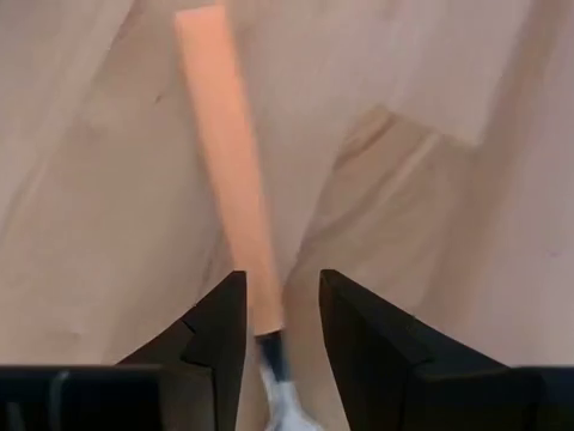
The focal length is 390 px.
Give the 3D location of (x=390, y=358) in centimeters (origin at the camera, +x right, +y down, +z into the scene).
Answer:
(1.7, 2.3, 6.5)

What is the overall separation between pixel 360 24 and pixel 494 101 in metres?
0.055

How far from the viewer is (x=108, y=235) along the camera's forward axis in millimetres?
122

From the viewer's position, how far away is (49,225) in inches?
4.73

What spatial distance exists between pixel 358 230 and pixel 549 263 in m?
0.067

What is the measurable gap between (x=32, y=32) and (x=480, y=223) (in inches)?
6.66

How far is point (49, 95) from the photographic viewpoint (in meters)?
0.125

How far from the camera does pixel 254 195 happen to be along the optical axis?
128 mm

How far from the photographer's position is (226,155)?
128 mm

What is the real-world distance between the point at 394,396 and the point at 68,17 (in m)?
0.152

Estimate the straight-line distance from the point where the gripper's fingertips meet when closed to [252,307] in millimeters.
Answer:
20

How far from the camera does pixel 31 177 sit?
121 millimetres

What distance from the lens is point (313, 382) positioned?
0.125m

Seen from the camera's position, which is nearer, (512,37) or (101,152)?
(101,152)

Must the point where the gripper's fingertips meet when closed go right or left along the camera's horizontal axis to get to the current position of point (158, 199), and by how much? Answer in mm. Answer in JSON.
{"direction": "left", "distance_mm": 43}

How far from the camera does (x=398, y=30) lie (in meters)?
0.145

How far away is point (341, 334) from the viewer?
0.284 ft

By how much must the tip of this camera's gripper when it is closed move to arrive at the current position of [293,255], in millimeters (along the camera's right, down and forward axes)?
(2, -6, 20)

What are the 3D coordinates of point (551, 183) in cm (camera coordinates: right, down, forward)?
(9.3, -1.1, 14.5)

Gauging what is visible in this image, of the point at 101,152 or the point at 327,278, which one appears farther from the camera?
the point at 101,152

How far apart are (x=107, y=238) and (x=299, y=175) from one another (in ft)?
0.222

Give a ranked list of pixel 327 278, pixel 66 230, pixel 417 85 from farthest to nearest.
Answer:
pixel 417 85
pixel 66 230
pixel 327 278

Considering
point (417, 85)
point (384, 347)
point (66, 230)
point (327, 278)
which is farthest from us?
point (417, 85)

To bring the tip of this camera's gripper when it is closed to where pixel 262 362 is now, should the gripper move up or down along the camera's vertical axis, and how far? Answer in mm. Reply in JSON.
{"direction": "down", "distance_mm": 27}

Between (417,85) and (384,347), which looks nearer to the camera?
(384,347)

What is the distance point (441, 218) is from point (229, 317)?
9.3cm

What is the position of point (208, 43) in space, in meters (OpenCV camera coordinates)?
(-0.027, -0.059, 0.131)
